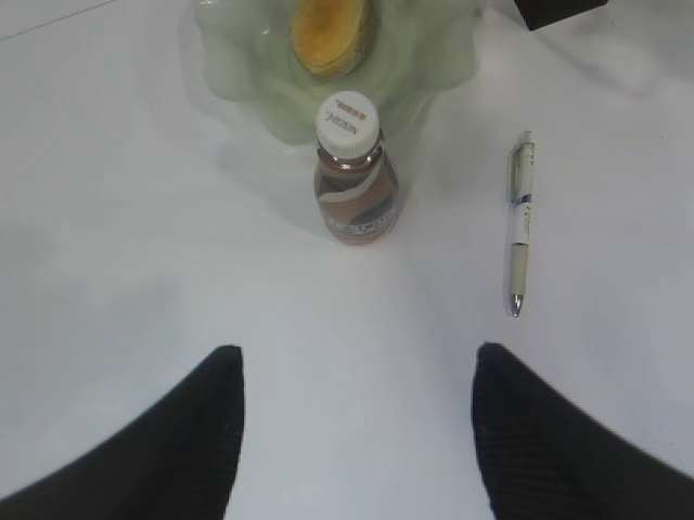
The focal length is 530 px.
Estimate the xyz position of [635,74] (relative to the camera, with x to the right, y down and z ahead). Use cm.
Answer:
(23.6, -13.8, 44.2)

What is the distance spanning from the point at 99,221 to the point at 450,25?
1.051ft

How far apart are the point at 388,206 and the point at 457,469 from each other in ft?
0.622

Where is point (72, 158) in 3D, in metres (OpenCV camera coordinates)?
(-0.231, -0.070, 0.451)

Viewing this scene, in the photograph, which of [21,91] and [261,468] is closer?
[261,468]

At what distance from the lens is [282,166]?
438 mm

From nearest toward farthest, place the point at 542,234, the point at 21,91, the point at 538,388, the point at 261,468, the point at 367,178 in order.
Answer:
the point at 538,388 → the point at 367,178 → the point at 261,468 → the point at 542,234 → the point at 21,91

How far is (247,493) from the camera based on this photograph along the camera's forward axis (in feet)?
1.237

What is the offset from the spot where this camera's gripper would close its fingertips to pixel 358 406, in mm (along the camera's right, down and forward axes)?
(5, 87, 266)

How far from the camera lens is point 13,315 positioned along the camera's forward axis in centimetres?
41.9

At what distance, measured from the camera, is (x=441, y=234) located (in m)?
0.416

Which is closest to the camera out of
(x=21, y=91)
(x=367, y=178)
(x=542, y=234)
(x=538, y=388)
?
(x=538, y=388)

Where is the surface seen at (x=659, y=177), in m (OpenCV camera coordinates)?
(0.242, -0.051, 0.418)

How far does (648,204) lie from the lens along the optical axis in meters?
0.413

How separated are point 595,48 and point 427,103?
5.83 inches

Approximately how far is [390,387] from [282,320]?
95 mm

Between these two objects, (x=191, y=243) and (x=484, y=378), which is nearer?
(x=484, y=378)

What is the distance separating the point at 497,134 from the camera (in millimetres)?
435

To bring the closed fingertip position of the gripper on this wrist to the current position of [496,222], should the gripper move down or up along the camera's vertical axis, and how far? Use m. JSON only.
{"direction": "up", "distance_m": 0.047}

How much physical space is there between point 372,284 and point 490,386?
0.304 m

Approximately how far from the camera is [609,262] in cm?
40.3

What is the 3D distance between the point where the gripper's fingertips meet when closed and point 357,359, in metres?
0.280

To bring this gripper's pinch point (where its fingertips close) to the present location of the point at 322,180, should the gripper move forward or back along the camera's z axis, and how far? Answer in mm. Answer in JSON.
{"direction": "forward", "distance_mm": 201}

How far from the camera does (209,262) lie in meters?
0.421

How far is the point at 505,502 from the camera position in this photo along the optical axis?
100 millimetres

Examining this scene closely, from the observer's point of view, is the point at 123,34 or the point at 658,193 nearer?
the point at 658,193

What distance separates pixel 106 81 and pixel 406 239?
29.5cm
